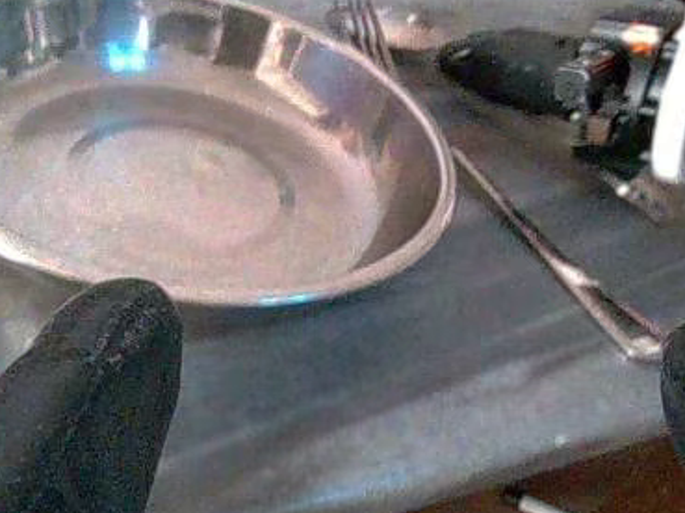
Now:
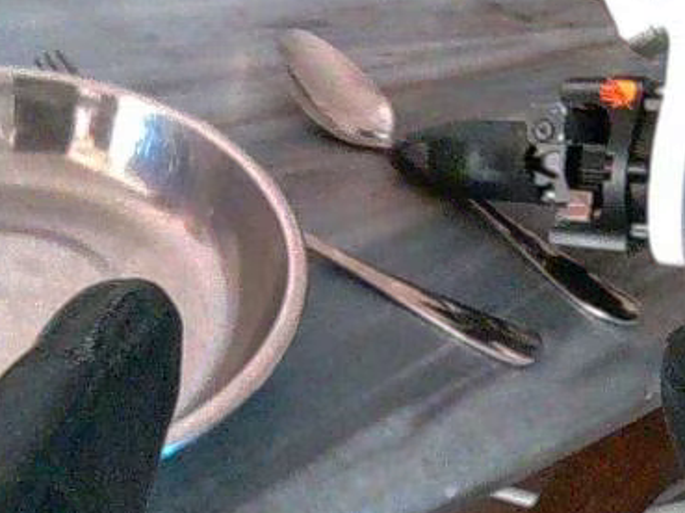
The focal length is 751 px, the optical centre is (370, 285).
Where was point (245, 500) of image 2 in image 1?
[376, 413]
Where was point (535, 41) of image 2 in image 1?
hidden
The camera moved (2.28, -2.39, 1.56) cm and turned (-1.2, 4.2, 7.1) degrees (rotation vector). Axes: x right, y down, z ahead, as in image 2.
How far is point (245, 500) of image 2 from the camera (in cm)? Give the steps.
In image 1: (376, 413)
Lens distortion: small
Without the rotation = (376, 413) rotated by (1.2, -4.2, -7.1) degrees = (336, 399)
Shift in y = 399 - 500 = -101 px
Pixels from centre = 399 - 285 = 114 px
Depth = (focal length * move down - pixels from centre * move ahead) / shift = (751 * (-2.39) - 114 * 1.56) / (-101) = (-1794.89 - 177.84) / (-101) = -1972.73 / (-101) = 19.5 cm
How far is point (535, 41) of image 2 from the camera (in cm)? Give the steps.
In image 1: hidden, so can't triangulate
Estimated depth ~ 49.3 cm
